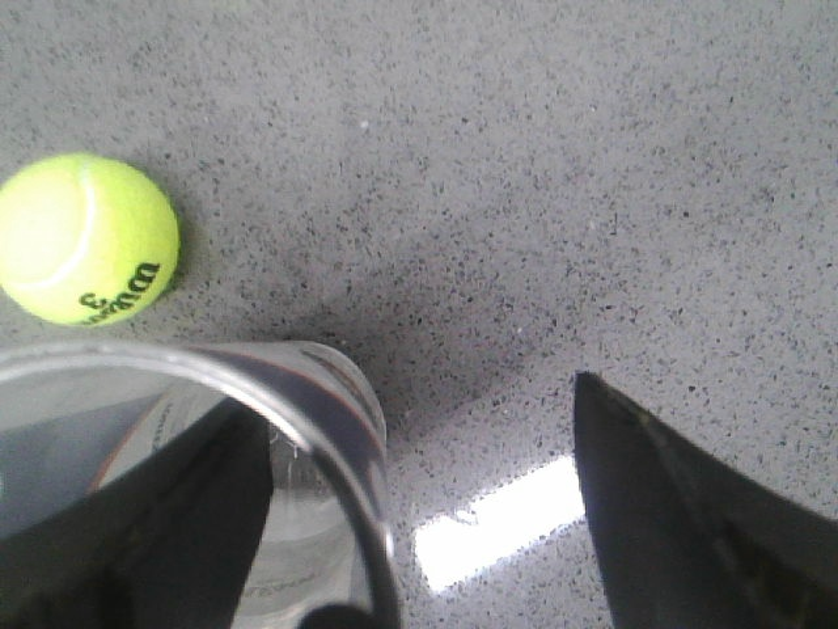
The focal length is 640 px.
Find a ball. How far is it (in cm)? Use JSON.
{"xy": [85, 237], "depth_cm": 23.2}
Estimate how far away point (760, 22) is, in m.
0.330
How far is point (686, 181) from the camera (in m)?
0.313
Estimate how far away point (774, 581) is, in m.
0.065
